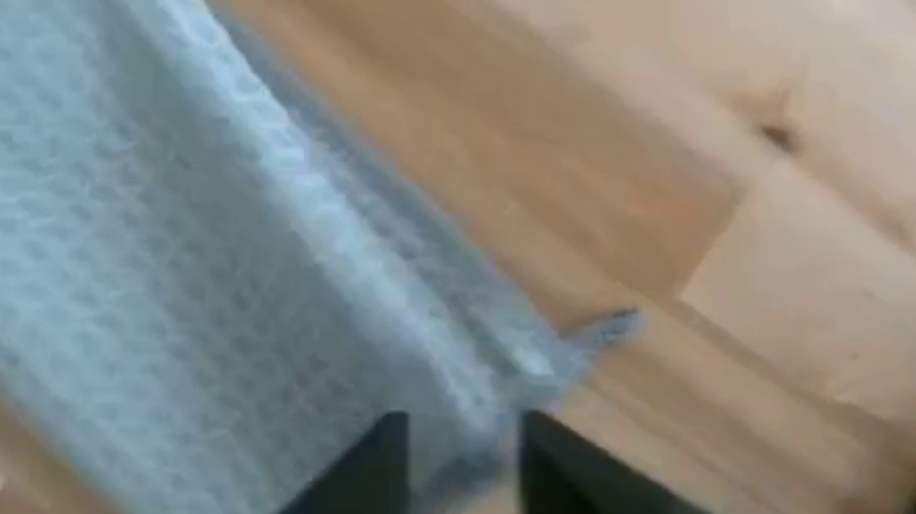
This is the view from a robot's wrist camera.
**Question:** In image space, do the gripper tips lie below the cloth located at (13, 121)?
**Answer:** Yes.

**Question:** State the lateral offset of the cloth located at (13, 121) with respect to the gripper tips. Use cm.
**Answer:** 10.4 cm to the left to line up with the cloth located at (13, 121).

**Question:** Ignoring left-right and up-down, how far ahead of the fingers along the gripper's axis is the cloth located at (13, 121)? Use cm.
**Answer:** 7.0 cm more.

